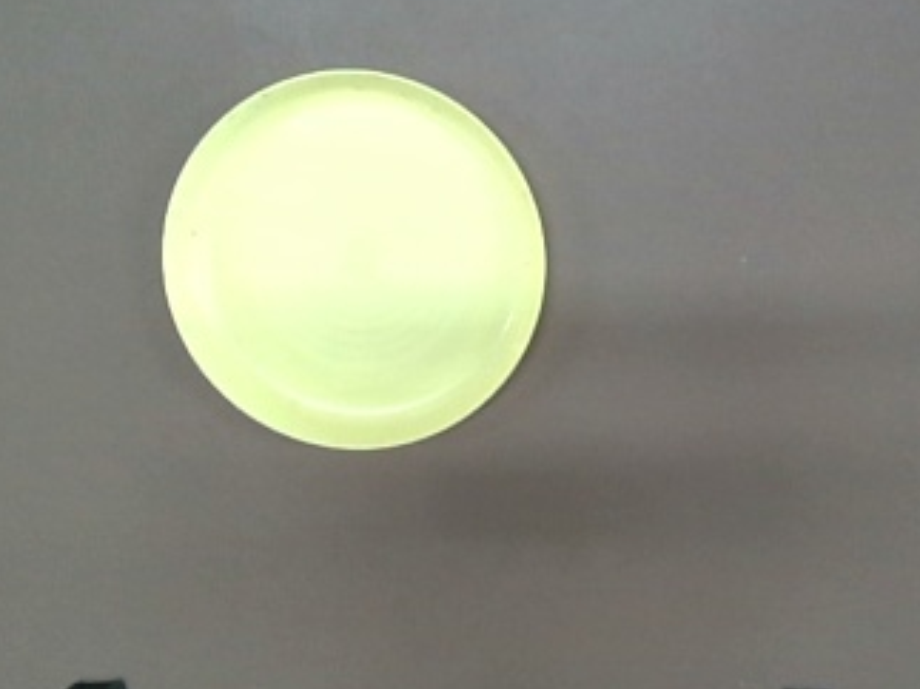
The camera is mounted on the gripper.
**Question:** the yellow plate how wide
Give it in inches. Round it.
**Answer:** 7in.

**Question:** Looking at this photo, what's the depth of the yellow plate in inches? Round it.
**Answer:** 22in.

